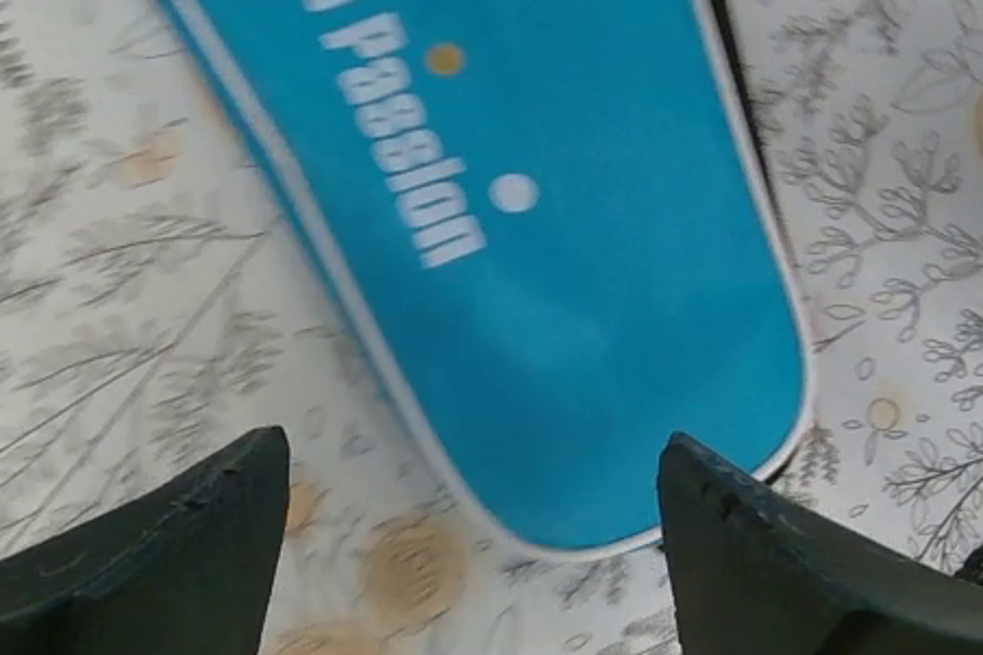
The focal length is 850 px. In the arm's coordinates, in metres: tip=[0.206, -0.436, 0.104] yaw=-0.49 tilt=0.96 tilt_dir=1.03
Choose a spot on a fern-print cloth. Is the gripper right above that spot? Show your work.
Fern-print cloth: at (48, 290)
Going straight down, the gripper lands at: (451, 444)
Gap right in the picture ≈ -0.109 m
Gap up in the picture ≈ 0.038 m
Picture right, in the arm's axes = (cos(yaw), sin(yaw)) = (cos(-0.49), sin(-0.49)) = (0.882, -0.471)
Picture up, in the arm's axes = (-sin(yaw), cos(yaw)) = (0.471, 0.882)
Move = gap right × picture right + gap up × picture up = -0.109 × (0.882, -0.471) + 0.038 × (0.471, 0.882) = (-0.078, 0.085) m
New position = tip + move = (0.206, -0.436) + (-0.078, 0.085) = (0.128, -0.351) m
Distance to move = √((-0.078)² + 0.085²) = 0.115 m
Lined up (within 0.02 m)? 0.115 ≥ 0.02, so no
